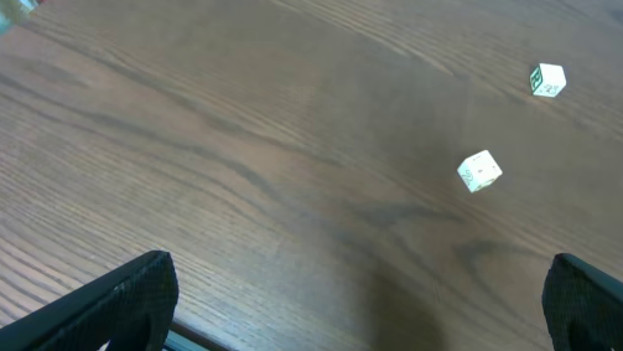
(1) The white cube @ column 479, row 171 — how wide is it in reality?
Solution: roughly 3.8 cm
(2) Where along the depth axis is the white cube @ column 479, row 171, counting from the camera?
Solution: It's roughly 42.5 cm from the lens.
